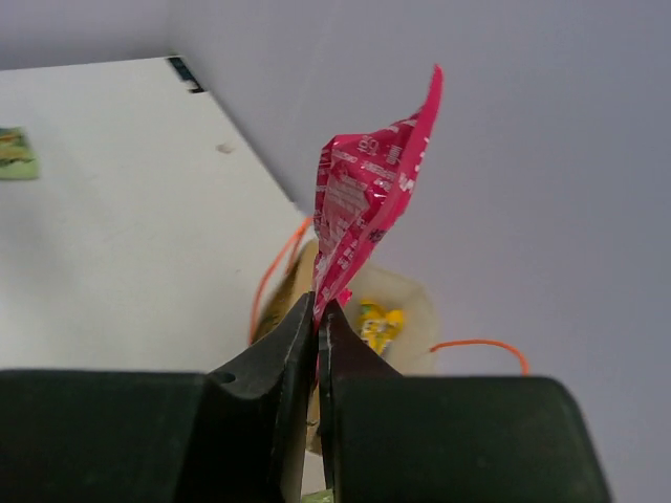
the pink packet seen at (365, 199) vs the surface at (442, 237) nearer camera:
pink packet seen at (365, 199)
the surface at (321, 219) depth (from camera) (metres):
0.130
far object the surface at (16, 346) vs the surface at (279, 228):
surface at (279, 228)
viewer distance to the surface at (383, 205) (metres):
0.108
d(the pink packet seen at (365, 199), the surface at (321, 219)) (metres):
0.023
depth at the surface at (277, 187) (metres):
0.787
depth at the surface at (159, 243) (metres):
0.632
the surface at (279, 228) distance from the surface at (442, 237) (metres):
0.303
